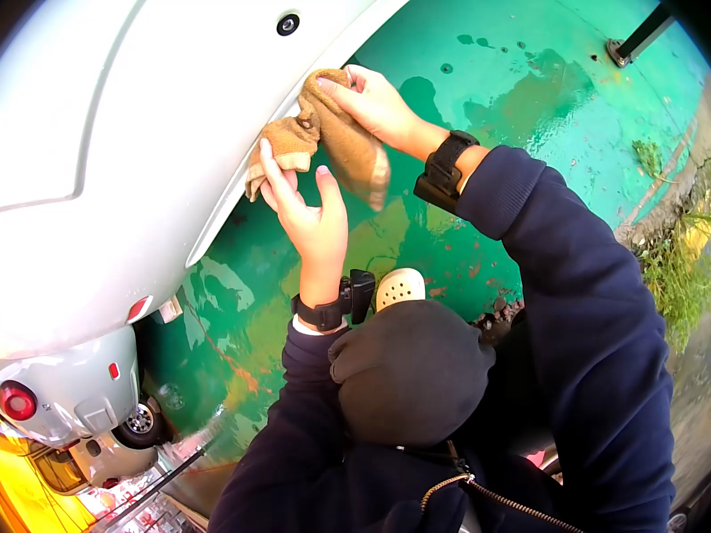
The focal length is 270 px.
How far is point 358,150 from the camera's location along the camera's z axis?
25.8 centimetres

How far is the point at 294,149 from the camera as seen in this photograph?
0.721 feet

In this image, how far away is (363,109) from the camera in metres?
0.234

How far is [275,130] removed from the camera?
9.06 inches

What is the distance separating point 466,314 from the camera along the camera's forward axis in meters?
0.555

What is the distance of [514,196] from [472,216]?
0.149 feet

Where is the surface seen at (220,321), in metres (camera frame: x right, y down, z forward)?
(-0.479, 0.190, 0.872)

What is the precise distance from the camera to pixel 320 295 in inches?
11.73

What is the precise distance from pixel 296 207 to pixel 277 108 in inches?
4.18

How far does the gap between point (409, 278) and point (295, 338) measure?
0.287 metres

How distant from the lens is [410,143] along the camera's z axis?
0.240m

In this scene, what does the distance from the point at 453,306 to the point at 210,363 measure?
3.329ft

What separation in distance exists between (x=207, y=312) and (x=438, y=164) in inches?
37.37

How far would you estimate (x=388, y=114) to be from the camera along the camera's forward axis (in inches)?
9.13

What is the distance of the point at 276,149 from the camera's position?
229 millimetres

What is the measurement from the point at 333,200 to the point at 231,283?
2.189 ft

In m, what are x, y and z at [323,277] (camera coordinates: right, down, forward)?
(-0.034, 0.012, 0.289)

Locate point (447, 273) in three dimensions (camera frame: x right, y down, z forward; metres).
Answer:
(0.194, 0.013, 0.558)
